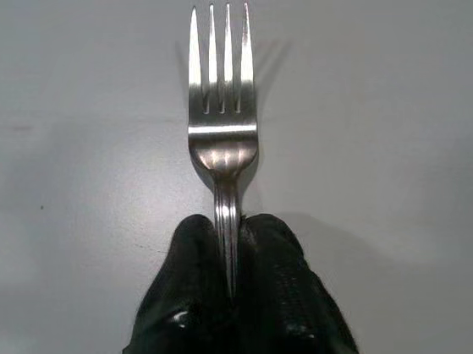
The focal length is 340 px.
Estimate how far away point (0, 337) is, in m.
0.109
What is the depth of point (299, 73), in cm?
12.1
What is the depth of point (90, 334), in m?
0.108
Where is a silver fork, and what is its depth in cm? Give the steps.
Position in the image: (223, 138)
Opposite edges: (191, 152), (257, 149)
Apparent size = sqrt((257 - 191)^2 + (152 - 149)^2) = 66 px
Actual size: about 2.1 cm
Distance from the camera = focal length * actual size / apparent size = 340 * 2.1 / 66 = 10.8 cm
